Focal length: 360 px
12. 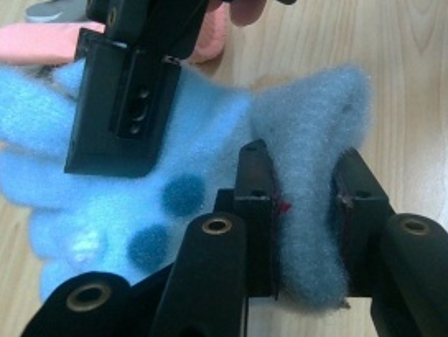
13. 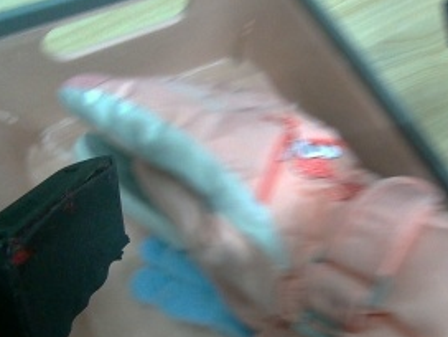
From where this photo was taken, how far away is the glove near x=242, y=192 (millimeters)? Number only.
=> 115
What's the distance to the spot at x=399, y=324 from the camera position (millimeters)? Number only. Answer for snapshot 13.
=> 112
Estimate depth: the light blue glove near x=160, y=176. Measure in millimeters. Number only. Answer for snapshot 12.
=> 111
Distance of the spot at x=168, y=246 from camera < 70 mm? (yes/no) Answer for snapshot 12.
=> no
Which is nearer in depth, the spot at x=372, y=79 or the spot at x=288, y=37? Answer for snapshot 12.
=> spot at x=372, y=79
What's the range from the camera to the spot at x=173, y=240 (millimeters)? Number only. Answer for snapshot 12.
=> 106
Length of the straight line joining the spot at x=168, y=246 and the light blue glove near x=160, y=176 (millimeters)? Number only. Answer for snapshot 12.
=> 21
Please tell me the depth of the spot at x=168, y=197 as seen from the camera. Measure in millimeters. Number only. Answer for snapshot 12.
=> 109
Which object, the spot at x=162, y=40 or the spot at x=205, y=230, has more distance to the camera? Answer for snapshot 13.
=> spot at x=162, y=40
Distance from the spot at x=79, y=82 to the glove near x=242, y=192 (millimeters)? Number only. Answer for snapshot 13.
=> 83
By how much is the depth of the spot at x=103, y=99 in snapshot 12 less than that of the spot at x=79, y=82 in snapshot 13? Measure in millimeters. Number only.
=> 52
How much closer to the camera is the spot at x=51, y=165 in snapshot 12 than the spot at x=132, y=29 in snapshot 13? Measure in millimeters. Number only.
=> 161
